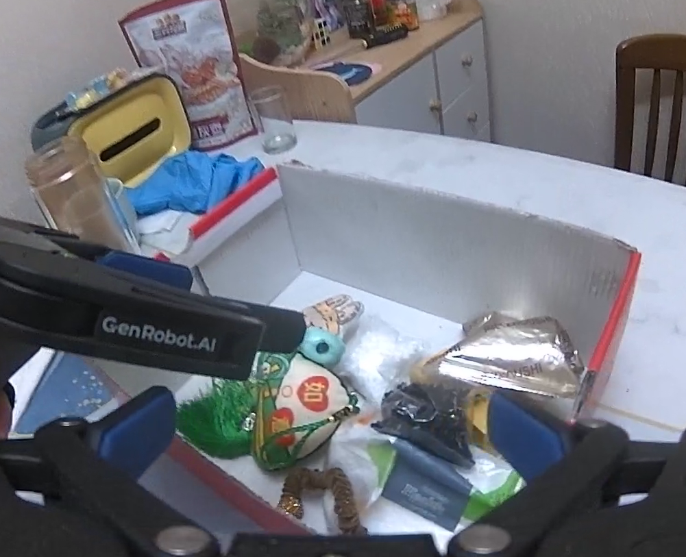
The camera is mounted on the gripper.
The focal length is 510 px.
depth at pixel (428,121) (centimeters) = 92.3
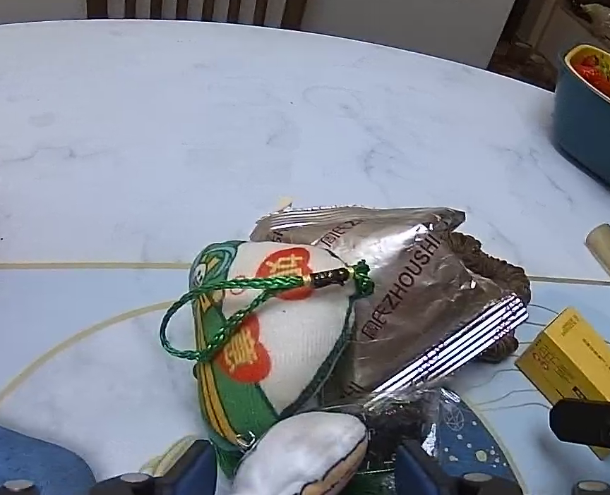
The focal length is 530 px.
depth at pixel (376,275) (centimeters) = 19.2
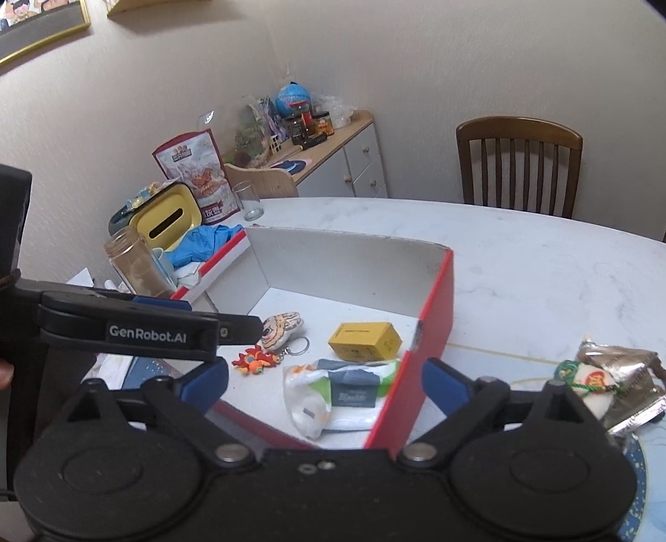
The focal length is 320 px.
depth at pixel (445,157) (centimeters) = 110.7
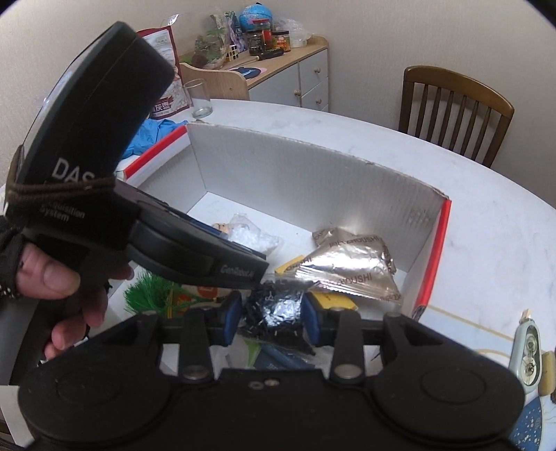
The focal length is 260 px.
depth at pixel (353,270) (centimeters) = 19.5
